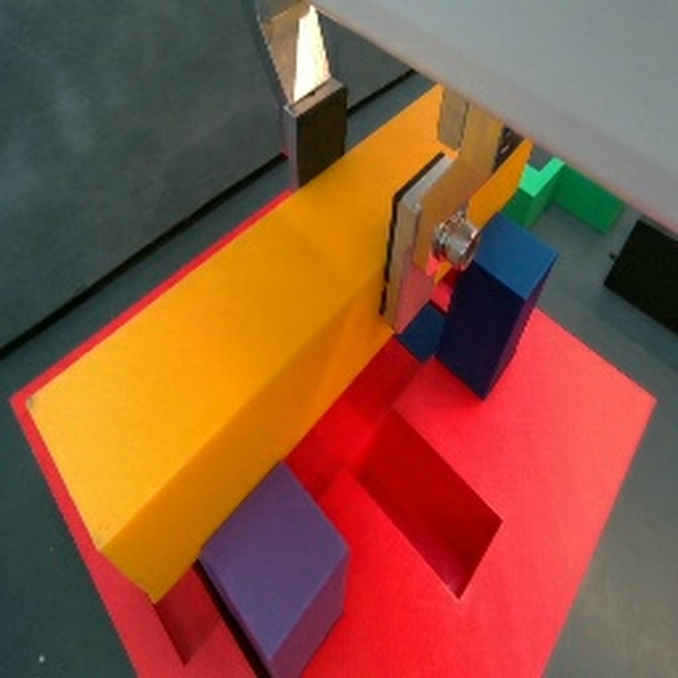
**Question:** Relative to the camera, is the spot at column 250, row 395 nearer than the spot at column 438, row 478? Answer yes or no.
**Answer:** Yes.

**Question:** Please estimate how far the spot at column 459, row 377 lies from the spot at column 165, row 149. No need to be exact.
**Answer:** About 0.27 m apart.

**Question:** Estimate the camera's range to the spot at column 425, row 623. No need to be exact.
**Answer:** It's 0.16 m away.

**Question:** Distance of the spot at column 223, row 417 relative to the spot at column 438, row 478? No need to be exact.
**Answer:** My estimate is 0.13 m.

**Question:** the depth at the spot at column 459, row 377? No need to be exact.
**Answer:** It's roughly 0.21 m from the lens.

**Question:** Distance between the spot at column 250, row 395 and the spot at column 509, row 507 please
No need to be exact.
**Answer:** Approximately 0.13 m.

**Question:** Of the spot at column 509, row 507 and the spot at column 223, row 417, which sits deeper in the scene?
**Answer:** The spot at column 509, row 507 is more distant.

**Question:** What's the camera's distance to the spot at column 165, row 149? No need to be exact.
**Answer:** That's 0.34 m.

